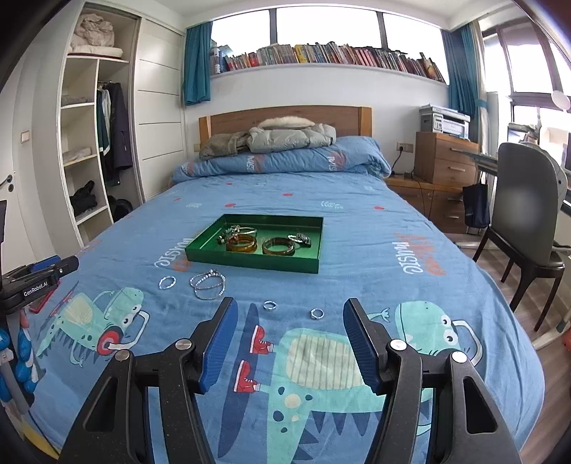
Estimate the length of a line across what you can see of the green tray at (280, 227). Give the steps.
Real span ~ 30.9 cm
Opposite edges: (198, 235), (320, 245)
Apparent span = sqrt((320 - 198)**2 + (245 - 235)**2) = 122 px
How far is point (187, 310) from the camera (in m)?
0.343
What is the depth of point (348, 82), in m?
1.521
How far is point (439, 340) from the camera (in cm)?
25.3
